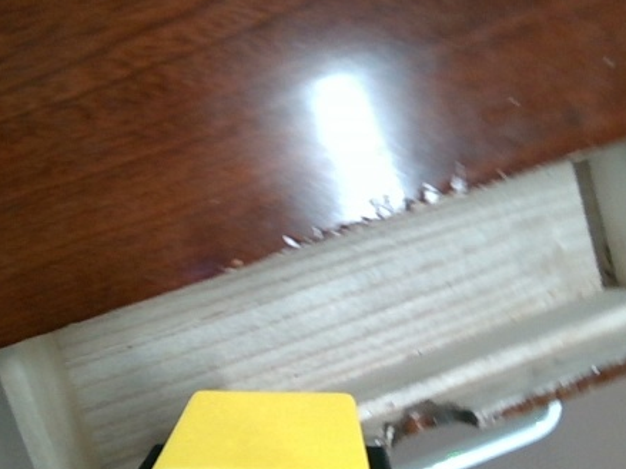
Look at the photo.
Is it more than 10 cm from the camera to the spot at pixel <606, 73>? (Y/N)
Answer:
Y
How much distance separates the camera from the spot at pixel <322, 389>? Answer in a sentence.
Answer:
The spot at pixel <322, 389> sits about 29.1 cm away.
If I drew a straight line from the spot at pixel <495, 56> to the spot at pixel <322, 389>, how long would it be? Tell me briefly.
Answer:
18.1 cm
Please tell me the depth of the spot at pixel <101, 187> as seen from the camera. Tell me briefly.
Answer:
Roughly 19.2 cm from the viewpoint.
